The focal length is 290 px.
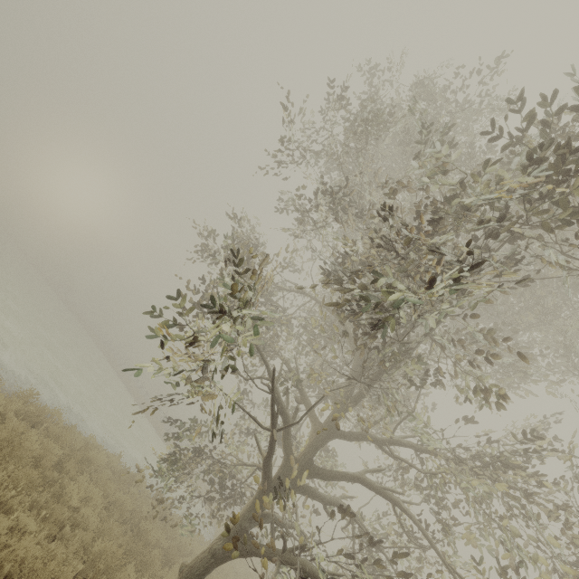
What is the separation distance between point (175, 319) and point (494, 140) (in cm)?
525

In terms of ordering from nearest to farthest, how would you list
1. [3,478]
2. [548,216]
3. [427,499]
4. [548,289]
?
[548,216] < [3,478] < [427,499] < [548,289]

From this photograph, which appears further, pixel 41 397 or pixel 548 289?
pixel 41 397

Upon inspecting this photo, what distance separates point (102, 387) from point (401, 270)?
2938 cm

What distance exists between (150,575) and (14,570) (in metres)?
3.96

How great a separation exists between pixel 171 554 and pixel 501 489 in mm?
9308

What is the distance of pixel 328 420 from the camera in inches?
293

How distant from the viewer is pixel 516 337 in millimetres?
10039

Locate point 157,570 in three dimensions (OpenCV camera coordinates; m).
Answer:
(-3.41, 7.28, 7.50)

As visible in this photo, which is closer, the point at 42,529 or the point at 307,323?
the point at 42,529

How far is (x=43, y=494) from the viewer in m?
6.48

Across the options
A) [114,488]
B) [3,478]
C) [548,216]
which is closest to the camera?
[548,216]

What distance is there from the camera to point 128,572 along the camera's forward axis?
636cm

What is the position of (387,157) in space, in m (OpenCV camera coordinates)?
(3.43, -4.59, 10.10)

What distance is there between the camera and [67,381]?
56.2ft

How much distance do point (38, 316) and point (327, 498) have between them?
30445mm

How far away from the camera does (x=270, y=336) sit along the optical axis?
11320 mm

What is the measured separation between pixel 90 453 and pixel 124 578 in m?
4.09

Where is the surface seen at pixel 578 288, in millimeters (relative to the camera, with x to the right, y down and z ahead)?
(7711, -36, 7723)

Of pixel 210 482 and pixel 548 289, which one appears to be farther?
pixel 210 482
